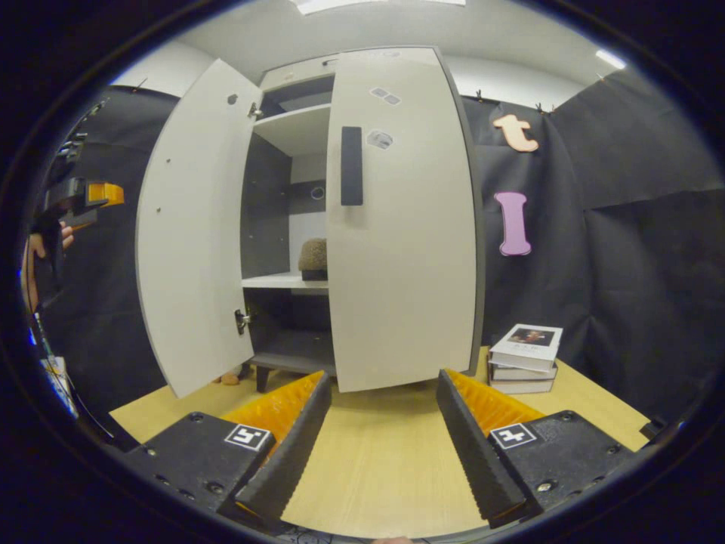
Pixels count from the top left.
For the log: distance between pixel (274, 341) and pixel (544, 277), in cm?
About 105.2 centimetres
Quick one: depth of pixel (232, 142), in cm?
About 40.7 centimetres
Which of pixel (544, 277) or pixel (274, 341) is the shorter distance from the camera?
Pixel (274, 341)
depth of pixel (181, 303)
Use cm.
About 31.2 centimetres
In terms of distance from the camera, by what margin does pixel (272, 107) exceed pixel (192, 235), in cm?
About 17.3 centimetres
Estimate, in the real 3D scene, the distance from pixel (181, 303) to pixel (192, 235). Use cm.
About 13.3 centimetres
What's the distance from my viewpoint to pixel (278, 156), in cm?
About 63.6 centimetres
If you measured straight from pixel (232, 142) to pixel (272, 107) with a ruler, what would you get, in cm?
About 25.0 centimetres
